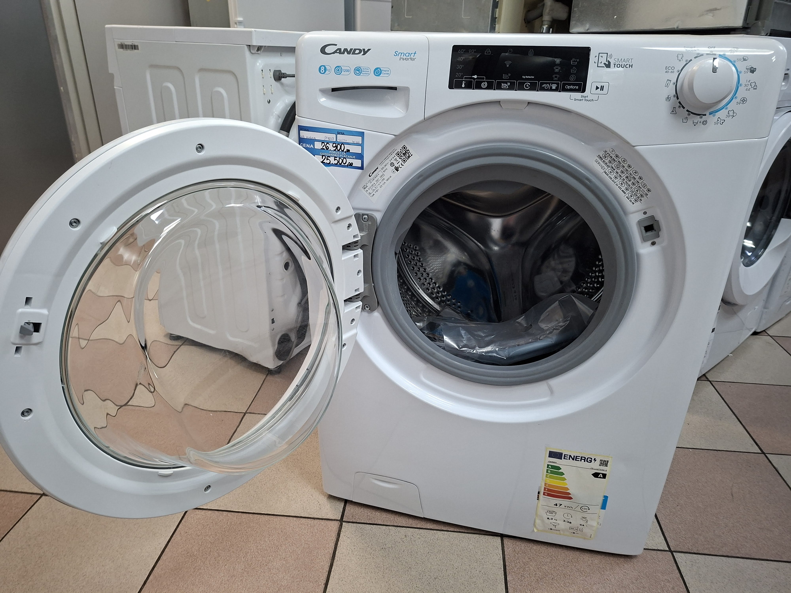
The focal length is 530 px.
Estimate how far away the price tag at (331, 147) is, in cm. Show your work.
Endpoints: (298, 141), (363, 148)
Actual span ≈ 9.5 cm
Span in the image = √((363 - 298)² + (148 - 141)²) = 65 px
Distance = focal length · actual span / span in the image = 530 · 9.5 / 65 = 77.5 cm
